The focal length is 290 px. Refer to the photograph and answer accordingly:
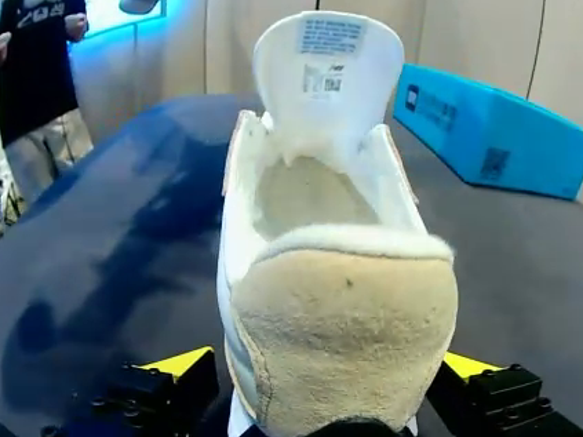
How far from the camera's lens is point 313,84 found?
15.4cm

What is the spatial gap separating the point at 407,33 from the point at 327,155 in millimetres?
1770

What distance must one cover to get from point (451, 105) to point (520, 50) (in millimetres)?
1734

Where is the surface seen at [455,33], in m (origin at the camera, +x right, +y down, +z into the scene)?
(0.980, -1.215, 1.349)

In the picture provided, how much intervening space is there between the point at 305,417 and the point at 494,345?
16.3 centimetres

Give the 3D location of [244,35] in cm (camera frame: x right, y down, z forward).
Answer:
(-30.7, -110.8, 148.6)

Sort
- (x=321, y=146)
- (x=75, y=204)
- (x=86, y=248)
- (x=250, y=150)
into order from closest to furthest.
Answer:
1. (x=250, y=150)
2. (x=321, y=146)
3. (x=86, y=248)
4. (x=75, y=204)

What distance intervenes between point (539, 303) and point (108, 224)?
42.2 centimetres

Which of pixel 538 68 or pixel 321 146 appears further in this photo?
pixel 538 68

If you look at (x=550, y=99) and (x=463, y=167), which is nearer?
(x=463, y=167)

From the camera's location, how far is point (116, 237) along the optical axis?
0.24 metres

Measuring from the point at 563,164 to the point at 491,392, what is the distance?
50.6cm

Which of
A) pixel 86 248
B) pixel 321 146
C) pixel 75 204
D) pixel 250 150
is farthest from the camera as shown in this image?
pixel 75 204

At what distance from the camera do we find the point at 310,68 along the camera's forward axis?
0.475 ft

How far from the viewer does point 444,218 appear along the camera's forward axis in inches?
10.93

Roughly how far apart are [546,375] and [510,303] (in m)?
0.07

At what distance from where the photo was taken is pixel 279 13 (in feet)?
4.38

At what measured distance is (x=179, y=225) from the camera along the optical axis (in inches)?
10.18

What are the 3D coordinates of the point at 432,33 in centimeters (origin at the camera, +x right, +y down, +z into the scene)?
(83.7, -120.8, 141.2)

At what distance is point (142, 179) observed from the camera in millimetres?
340

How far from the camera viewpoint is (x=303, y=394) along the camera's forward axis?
2.53 inches

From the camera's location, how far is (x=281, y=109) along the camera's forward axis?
16.3cm
